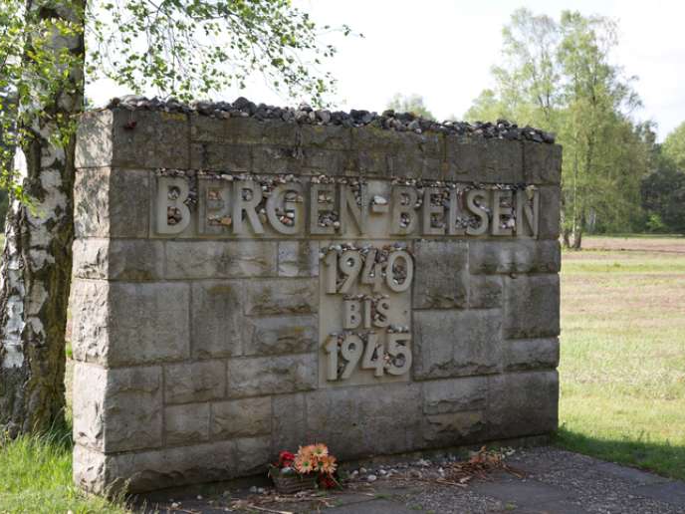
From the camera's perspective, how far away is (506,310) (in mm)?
7402

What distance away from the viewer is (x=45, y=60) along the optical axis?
6.91 m

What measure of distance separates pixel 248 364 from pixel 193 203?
1126mm

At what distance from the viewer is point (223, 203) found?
6.07 meters

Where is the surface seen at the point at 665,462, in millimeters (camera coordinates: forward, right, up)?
(7055, 2460, -1565)

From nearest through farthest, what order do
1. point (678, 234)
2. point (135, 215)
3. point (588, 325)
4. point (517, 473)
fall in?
point (135, 215) → point (517, 473) → point (588, 325) → point (678, 234)

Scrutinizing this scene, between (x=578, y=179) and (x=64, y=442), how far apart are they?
41.4 meters

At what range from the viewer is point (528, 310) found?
24.7ft

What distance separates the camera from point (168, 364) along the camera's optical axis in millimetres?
5886

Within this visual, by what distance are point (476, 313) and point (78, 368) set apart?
119 inches

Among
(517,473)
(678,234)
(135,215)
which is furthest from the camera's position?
(678,234)

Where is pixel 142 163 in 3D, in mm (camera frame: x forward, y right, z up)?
(5781, -1243, 580)

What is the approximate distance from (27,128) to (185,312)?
7.93 ft

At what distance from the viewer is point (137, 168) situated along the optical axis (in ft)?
18.9

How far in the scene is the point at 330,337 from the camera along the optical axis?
6.53 meters

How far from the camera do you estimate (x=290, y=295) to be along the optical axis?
6.35m

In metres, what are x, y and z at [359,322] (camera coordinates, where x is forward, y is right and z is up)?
(6.67, 0.13, -0.47)

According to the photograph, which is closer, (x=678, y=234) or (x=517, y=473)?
(x=517, y=473)

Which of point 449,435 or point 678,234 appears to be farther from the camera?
point 678,234

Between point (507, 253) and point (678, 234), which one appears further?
point (678, 234)

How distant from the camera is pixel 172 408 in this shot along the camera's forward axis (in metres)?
5.90

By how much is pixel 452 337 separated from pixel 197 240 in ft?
7.32

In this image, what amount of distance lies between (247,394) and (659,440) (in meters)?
3.78
